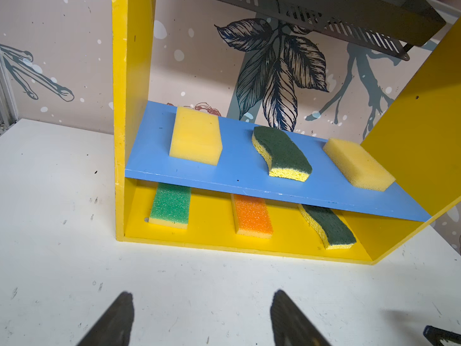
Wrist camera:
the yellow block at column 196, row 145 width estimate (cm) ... 6.9
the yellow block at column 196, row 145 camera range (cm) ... 28.8
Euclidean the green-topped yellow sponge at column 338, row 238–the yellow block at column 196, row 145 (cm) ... 35.1
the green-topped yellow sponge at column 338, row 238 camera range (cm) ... 43.0
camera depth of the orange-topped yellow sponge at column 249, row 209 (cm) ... 42.8
